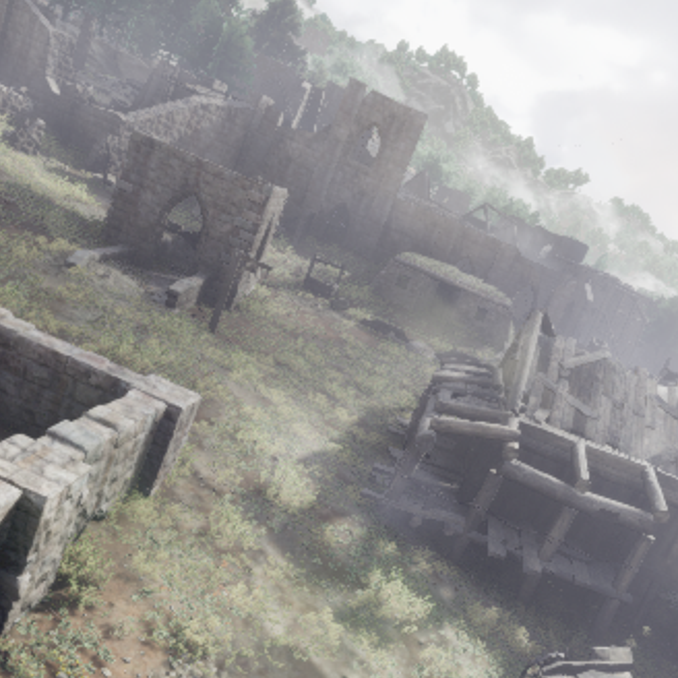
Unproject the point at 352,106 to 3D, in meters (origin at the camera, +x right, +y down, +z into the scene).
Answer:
(1.29, -16.08, 48.42)

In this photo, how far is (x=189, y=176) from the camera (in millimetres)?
29757

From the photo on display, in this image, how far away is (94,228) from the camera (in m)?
31.5

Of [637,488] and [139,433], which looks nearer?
[139,433]

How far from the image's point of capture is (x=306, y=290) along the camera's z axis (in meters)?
39.3

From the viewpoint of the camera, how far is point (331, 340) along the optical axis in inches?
1340

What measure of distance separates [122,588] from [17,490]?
3570mm

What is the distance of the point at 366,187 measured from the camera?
4956 cm

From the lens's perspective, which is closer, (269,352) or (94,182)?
(269,352)

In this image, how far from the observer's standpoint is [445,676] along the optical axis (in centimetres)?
1346

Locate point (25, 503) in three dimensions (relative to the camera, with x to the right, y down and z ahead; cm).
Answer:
(-441, 241, 995)

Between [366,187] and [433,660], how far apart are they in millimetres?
40077

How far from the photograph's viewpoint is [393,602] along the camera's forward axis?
47.5 ft

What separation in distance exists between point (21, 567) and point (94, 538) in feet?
10.7

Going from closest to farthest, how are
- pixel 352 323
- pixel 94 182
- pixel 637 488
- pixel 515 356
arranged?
1. pixel 637 488
2. pixel 515 356
3. pixel 352 323
4. pixel 94 182

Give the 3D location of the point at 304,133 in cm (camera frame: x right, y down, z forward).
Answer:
(-206, -1434, 4920)

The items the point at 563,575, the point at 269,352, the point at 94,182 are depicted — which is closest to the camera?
the point at 563,575

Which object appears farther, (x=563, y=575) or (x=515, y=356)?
(x=515, y=356)

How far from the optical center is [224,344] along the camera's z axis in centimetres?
2661

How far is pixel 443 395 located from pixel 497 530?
16.2ft

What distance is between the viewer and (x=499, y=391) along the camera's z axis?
918 inches

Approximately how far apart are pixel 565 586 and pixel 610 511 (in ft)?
13.4

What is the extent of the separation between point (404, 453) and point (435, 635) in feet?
24.3
